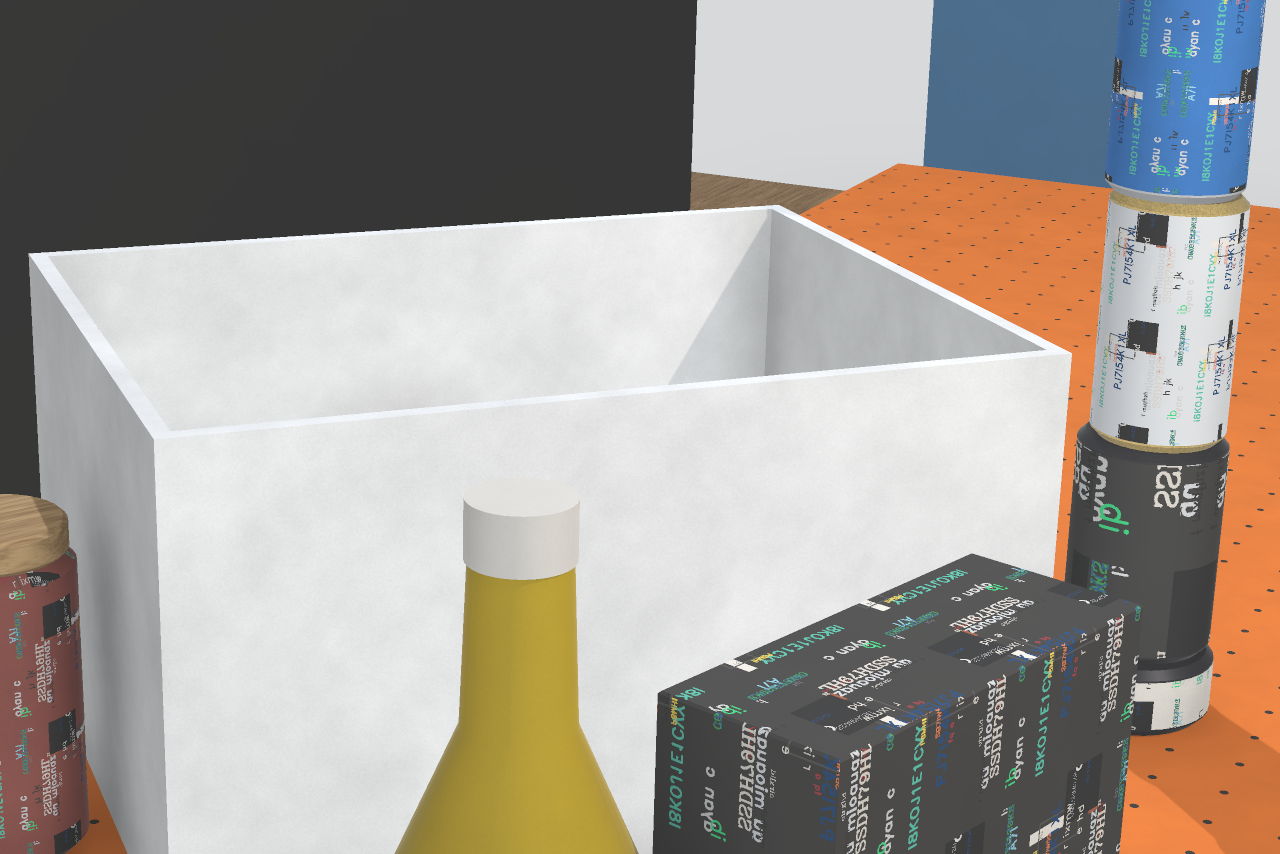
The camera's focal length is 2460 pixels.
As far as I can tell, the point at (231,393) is 48.8 inches from the camera.
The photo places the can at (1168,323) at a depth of 45.5 inches.
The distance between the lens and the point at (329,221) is 78.6 inches.
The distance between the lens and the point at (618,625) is 40.3 inches.
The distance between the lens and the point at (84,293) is 47.0 inches.
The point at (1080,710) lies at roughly 28.9 inches from the camera.
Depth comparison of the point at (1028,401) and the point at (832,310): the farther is the point at (832,310).
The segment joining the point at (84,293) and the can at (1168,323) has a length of 20.5 inches.
